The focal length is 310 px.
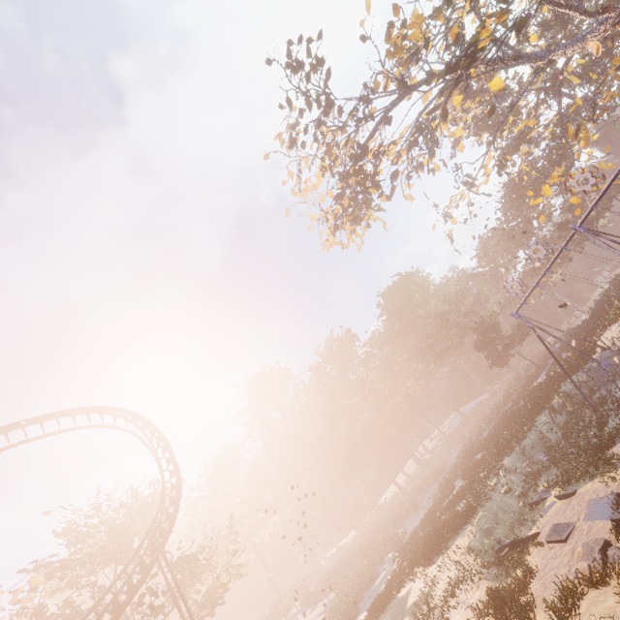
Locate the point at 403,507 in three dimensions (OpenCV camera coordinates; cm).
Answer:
(1408, 2969, 4669)

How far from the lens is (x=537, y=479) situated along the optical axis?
55.0 ft

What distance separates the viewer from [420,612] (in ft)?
52.1

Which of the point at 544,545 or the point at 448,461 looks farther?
the point at 448,461

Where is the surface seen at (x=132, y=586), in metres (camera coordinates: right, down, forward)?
(-9.08, 14.13, 15.84)

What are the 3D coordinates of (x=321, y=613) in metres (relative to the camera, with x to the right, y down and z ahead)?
(1.28, 34.96, 35.69)

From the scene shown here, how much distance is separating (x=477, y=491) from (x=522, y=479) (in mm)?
3887

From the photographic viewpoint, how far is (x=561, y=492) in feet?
45.7

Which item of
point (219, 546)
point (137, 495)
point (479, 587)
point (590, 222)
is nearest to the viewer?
point (479, 587)

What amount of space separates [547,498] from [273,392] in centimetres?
5934

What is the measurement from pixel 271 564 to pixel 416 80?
298 feet

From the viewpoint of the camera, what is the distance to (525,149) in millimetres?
37375

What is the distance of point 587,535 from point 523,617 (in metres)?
3.48

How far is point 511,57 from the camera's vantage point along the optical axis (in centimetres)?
2008

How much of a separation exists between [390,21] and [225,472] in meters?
64.2

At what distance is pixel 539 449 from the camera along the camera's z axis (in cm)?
1966

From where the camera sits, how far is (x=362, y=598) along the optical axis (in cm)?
3038

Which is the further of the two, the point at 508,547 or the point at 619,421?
the point at 619,421

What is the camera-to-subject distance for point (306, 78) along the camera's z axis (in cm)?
1930

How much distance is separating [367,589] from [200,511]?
37827 mm

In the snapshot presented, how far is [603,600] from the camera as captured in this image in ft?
24.7

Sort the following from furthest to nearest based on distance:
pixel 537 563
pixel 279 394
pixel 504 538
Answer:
pixel 279 394 → pixel 504 538 → pixel 537 563

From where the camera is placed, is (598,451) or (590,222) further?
(590,222)
